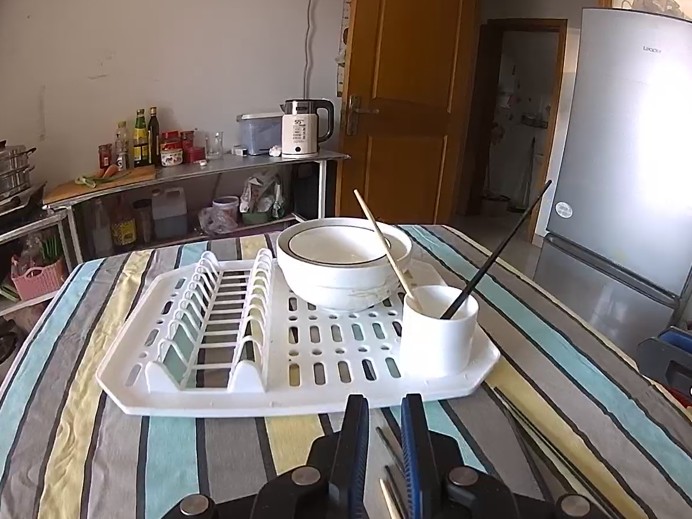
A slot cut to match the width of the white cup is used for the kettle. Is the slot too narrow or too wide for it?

too narrow

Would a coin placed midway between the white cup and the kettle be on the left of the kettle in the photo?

no

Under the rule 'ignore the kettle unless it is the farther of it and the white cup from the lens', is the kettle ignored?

no

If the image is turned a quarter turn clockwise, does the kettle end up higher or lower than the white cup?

higher

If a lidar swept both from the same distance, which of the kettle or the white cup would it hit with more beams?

the kettle

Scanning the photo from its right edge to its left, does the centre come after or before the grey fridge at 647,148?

after

